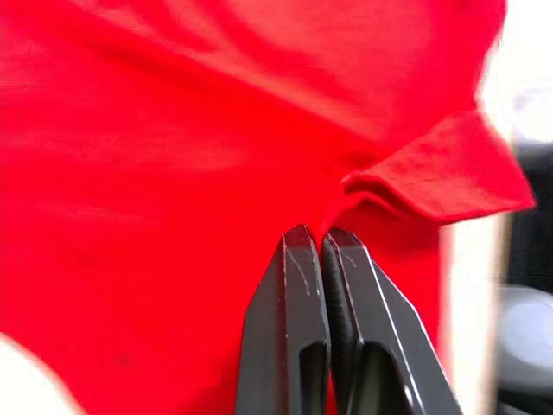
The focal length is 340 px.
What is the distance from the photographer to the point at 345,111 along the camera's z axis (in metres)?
0.133

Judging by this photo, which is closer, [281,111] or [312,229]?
[312,229]

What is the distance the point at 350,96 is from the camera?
138mm

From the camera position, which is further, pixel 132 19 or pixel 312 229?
pixel 132 19

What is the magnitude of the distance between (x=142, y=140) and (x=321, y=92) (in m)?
0.074

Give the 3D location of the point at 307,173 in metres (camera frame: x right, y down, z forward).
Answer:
(0.011, -0.012, 0.123)

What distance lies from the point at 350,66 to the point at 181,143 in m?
0.078

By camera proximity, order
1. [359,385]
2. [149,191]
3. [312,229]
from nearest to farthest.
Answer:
[359,385] → [312,229] → [149,191]

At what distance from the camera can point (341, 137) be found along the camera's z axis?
12.5 centimetres

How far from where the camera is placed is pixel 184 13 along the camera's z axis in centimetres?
15.1

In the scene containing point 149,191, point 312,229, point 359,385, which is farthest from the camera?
point 149,191

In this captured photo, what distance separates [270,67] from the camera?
14.1 cm

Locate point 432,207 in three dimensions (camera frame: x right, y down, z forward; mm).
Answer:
(46, 0, 101)

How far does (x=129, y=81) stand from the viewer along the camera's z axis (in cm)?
13.9

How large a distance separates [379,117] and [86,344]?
0.438 ft

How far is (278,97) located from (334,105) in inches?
0.88

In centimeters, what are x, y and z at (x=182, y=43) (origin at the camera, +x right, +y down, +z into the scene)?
(-4.0, -6.9, 14.2)

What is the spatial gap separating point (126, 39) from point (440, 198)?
0.136 metres

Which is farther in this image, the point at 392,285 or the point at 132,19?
the point at 132,19

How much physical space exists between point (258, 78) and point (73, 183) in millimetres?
83

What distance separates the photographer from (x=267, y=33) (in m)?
0.147

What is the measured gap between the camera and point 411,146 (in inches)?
4.66

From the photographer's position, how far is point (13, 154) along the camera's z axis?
130 mm
